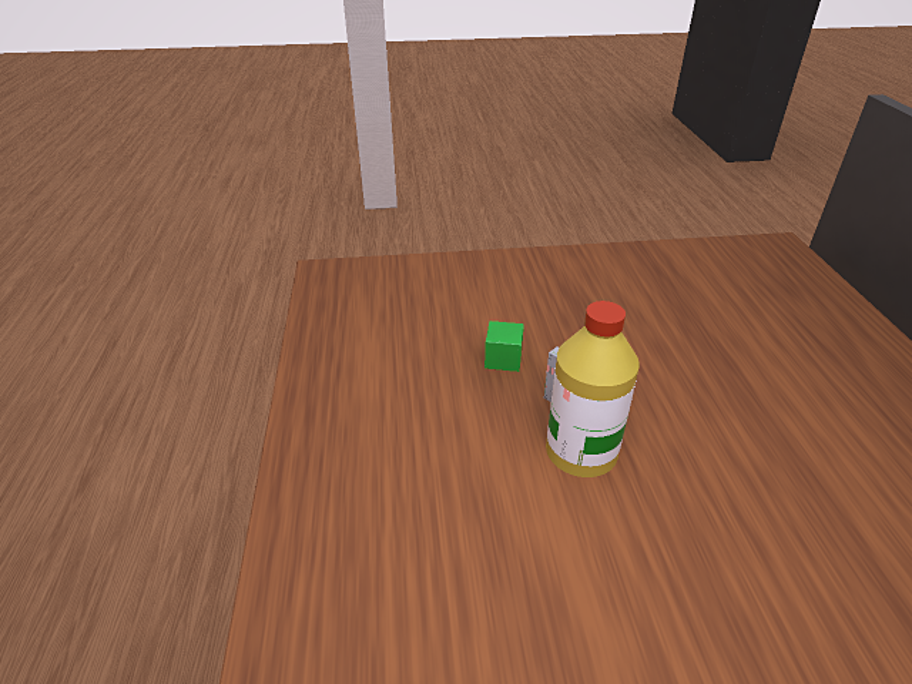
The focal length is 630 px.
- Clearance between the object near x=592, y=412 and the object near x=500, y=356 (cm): 8.7
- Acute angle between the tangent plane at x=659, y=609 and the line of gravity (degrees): 90
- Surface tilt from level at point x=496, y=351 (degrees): 90
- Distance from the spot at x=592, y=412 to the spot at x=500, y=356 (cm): 17.1
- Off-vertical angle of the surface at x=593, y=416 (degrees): 0
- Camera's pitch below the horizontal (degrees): 38
